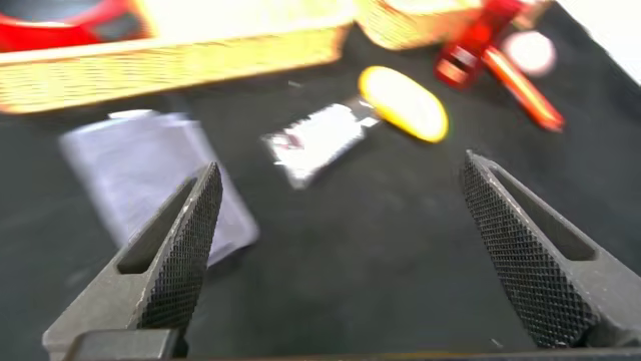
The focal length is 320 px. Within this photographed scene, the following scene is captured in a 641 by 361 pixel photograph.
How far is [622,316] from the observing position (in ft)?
0.204

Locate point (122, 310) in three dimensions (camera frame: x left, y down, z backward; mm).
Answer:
(40, 27, -66)

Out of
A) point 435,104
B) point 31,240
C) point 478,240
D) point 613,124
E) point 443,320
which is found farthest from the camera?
point 613,124

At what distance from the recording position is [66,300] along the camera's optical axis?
0.252 metres

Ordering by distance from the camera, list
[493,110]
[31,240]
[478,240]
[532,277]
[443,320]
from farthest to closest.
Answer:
1. [493,110]
2. [478,240]
3. [443,320]
4. [31,240]
5. [532,277]

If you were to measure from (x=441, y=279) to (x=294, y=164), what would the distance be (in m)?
0.197

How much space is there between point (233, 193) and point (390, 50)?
0.340 m

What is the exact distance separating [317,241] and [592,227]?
384mm

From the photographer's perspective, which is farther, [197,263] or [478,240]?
[478,240]

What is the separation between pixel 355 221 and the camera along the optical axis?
348 mm

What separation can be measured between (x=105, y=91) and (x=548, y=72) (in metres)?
0.699

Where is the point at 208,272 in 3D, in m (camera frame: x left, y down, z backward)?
(0.095, 0.083, -0.289)

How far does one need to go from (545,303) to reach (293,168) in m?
0.290

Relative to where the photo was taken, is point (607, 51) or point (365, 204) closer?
point (365, 204)

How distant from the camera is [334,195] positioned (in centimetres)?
35.7

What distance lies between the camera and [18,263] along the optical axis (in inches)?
10.09

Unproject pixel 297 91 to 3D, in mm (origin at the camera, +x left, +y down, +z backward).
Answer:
(21, -113, -416)

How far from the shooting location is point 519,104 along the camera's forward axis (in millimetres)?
515

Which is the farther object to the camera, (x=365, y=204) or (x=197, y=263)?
(x=365, y=204)

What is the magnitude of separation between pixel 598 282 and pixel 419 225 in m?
0.303

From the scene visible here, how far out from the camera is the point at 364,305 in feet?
1.004

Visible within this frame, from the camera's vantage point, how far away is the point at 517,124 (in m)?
0.489

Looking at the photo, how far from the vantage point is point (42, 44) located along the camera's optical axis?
305 millimetres
